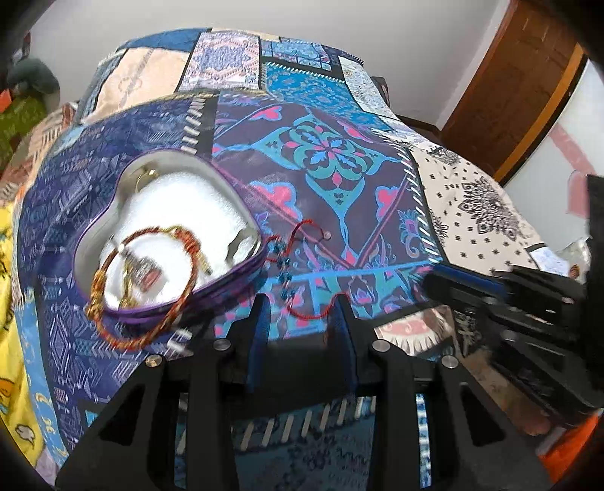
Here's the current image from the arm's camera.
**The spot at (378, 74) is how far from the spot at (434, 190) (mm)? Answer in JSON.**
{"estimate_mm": 1558}

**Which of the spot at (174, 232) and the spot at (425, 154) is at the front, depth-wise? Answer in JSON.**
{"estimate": "spot at (174, 232)"}

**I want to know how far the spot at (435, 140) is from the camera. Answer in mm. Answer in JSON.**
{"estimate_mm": 1691}

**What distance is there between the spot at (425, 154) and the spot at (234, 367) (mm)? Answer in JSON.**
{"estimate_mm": 279}

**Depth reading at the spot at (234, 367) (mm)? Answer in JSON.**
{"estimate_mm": 68}

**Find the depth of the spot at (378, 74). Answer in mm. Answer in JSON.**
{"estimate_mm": 1233}

